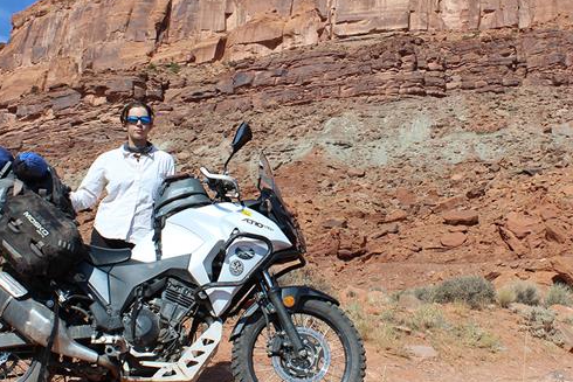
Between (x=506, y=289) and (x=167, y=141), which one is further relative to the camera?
(x=167, y=141)

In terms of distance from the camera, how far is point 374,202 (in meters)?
26.7

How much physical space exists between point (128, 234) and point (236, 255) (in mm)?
826

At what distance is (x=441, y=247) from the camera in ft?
68.4

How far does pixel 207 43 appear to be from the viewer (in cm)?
5400

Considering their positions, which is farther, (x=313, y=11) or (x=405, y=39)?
(x=313, y=11)

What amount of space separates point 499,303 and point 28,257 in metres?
7.55

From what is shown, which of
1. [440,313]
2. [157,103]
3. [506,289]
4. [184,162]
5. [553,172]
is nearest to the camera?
[440,313]

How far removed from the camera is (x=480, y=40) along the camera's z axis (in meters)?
41.2

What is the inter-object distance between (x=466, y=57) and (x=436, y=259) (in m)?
23.3

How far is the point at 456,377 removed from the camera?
6107 mm

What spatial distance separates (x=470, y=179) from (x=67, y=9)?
51.0 meters

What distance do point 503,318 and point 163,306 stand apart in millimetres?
6022

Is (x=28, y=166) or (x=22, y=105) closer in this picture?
(x=28, y=166)

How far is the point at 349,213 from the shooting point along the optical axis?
979 inches

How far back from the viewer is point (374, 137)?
112ft

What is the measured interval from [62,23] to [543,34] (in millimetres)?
45840

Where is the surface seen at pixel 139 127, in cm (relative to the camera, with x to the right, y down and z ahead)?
(-102, -44, 448)

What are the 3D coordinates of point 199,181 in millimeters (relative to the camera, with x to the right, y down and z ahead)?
(-566, -65, 4225)

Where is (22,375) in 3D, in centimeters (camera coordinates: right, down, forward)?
(-161, 113, 410)

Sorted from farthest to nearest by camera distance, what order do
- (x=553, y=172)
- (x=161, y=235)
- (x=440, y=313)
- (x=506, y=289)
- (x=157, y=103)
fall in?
(x=157, y=103), (x=553, y=172), (x=506, y=289), (x=440, y=313), (x=161, y=235)

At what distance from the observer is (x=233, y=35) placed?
53.5 m

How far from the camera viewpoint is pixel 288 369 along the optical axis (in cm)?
383
